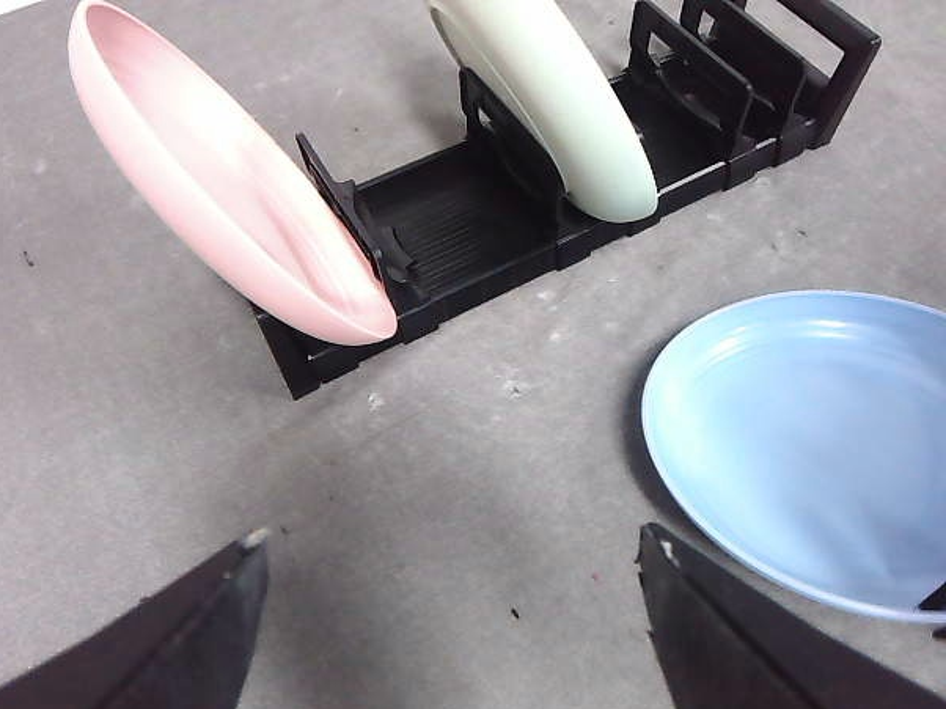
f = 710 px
Question: Against the pink plate at pixel (203, 164), is the dish rack at pixel (469, 220) positioned right or left in this shot?
Answer: Right.

Question: Hey, can you tell whether the gripper is left or right of the blue plate at pixel (794, 407) in this picture?
Answer: Left.

Question: In the displayed image, does the blue plate at pixel (794, 407) lie down or up relative to the pink plate at pixel (203, 164)?
Answer: Down.

